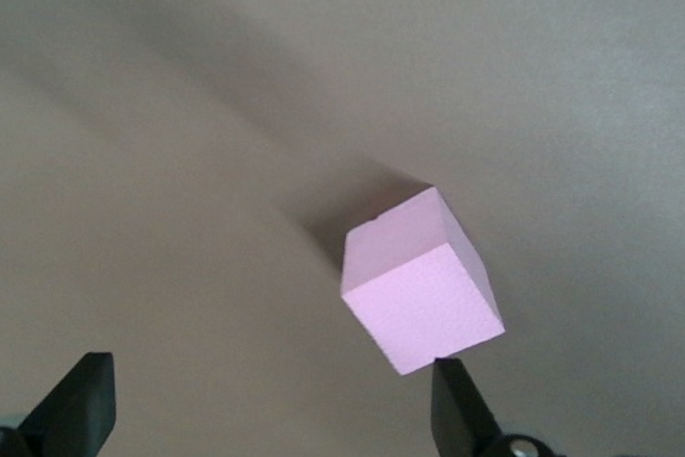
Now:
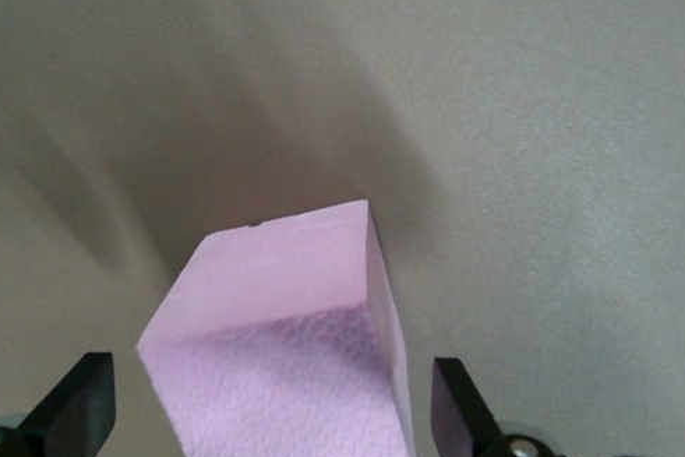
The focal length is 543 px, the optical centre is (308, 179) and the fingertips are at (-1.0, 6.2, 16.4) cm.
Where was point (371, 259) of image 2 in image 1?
[447, 221]
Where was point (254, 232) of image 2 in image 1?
[376, 223]
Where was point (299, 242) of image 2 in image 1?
[403, 222]
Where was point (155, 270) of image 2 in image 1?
[325, 261]
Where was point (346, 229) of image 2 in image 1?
[427, 208]
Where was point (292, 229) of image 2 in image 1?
[397, 216]
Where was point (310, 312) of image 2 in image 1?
[423, 256]
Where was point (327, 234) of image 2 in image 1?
[417, 213]
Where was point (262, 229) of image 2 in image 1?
[380, 220]
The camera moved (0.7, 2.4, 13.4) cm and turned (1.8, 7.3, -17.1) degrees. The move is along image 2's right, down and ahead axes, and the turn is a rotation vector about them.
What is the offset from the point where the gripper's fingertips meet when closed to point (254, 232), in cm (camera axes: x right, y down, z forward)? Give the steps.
Same point in image 1: (376, 223)
Lens distortion: small
Without the rotation = (376, 223) rotated by (-1.8, -7.3, 17.1) degrees = (289, 247)
Parallax in x = 289 - 254 = 35 px
Pixels from centre = 289 - 308 = -19 px
Depth = (focal length * move right - pixels from centre * move ahead) / parallax = (543 * 0.7 - (-19) * 13.4) / 35 = (380.1 - (-254.6)) / 35 = 634.7 / 35 = 18.1 cm
Right of the camera = (x - centre x) * depth / focal length = (254 - 308) * 18.1 / 543 = -1.8 cm
Down from the camera = (y - centre y) * depth / focal length = (232 - 179) * 18.1 / 543 = 1.8 cm
From the fingertips = (right, down, depth) - fingertips = (-1.8, 1.8, 18.1) - (-1.0, 6.2, 16.4) = (-0.8, -4.4, 1.7) cm
Between the fingers? no
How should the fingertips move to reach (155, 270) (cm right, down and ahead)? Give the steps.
Same point in image 1: (325, 261)
Lens distortion: small
Without the rotation = (325, 261) rotated by (-1.8, -7.3, 17.1) degrees = (229, 270)
Parallax in x = 229 - 155 = 74 px
Pixels from centre = 229 - 308 = -79 px
Depth = (focal length * move right - pixels from centre * move ahead) / parallax = (543 * 0.7 - (-79) * 13.4) / 74 = (380.1 - (-1058.6)) / 74 = 1438.7 / 74 = 19.4 cm
Right of the camera = (x - centre x) * depth / focal length = (155 - 308) * 19.4 / 543 = -5.5 cm
Down from the camera = (y - centre y) * depth / focal length = (270 - 179) * 19.4 / 543 = 3.3 cm
From the fingertips = (right, down, depth) - fingertips = (-5.5, 3.3, 19.4) - (-1.0, 6.2, 16.4) = (-4.5, -2.9, 3.0) cm
Between the fingers? no
